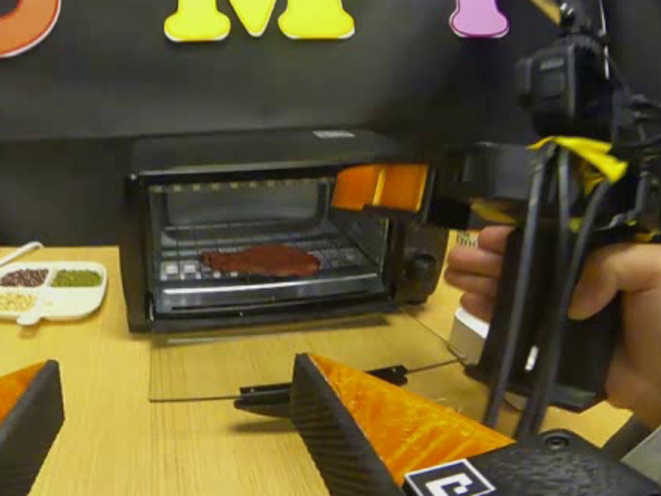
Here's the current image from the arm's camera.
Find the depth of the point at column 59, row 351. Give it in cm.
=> It's roughly 40.9 centimetres from the lens.
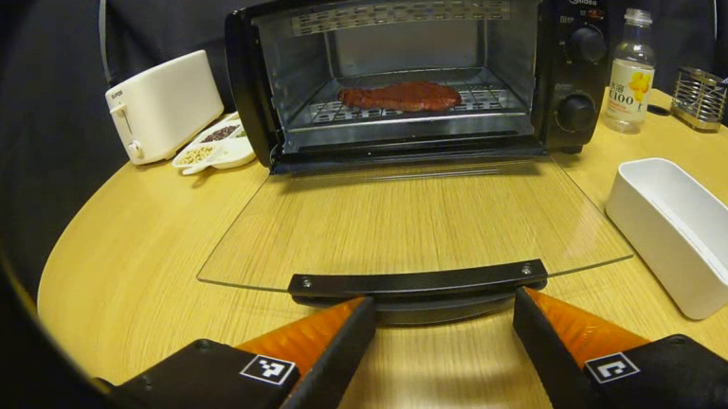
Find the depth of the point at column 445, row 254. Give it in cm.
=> It's roughly 19.5 centimetres from the lens.
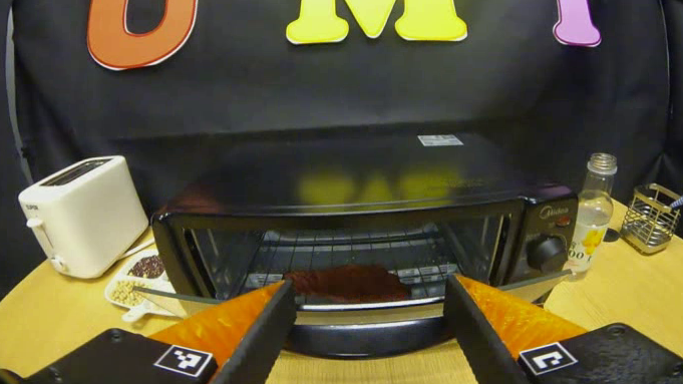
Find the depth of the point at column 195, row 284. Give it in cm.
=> It's roughly 23.1 centimetres from the lens.
